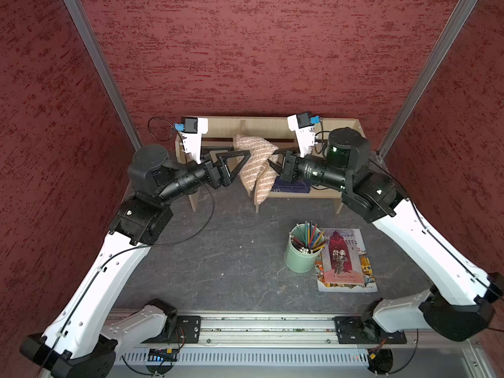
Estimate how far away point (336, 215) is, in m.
1.01
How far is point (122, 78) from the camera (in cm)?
97.9
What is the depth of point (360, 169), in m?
0.45
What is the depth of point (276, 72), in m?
0.95
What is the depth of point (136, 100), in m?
1.06
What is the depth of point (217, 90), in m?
1.01
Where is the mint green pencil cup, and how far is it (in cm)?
(305, 241), 82.9 cm
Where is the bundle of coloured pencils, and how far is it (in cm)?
(309, 241), 82.5 cm
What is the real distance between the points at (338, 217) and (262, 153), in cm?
59.6
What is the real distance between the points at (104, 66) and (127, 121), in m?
0.24
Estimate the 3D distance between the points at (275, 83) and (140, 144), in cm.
70.1
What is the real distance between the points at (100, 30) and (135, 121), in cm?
38.1
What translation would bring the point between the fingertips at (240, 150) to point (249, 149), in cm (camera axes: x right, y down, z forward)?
2.0, -0.5, 1.2
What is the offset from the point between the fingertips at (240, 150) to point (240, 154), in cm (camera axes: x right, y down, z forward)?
0.3, 1.2, -4.7
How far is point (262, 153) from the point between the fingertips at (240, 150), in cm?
5.2
